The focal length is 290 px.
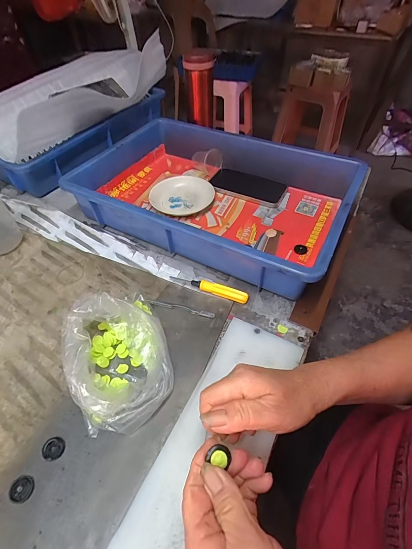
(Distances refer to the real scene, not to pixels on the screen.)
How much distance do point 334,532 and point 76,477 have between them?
0.810 ft

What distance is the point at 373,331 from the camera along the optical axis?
103.5 centimetres

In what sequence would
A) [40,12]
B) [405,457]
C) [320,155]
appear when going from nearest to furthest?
[405,457] → [320,155] → [40,12]

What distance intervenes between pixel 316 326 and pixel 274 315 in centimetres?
5.3

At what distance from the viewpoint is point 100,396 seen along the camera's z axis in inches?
11.56

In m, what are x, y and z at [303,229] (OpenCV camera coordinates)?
(0.163, -0.075, 0.482)

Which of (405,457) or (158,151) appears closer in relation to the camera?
(405,457)

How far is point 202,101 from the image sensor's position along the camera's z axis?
0.591 meters

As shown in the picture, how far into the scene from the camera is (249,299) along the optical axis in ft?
1.315

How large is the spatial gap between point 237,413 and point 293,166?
45.0cm

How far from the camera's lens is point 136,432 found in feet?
0.967

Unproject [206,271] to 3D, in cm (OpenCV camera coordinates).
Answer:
(0.1, -0.5, 43.8)

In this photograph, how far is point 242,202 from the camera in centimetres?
53.6

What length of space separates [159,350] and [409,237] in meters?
1.340

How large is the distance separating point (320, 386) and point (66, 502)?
0.821ft

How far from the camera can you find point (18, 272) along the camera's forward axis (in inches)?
17.21

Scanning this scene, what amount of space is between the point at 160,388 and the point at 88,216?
0.345 meters

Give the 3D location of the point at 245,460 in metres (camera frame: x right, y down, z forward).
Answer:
(0.031, 0.147, 0.228)

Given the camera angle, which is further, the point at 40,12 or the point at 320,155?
the point at 40,12

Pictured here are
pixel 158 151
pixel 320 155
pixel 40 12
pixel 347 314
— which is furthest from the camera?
pixel 40 12

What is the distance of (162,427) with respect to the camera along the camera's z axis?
0.980ft

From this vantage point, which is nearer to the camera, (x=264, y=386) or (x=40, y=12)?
(x=264, y=386)

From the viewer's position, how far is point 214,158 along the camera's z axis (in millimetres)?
585
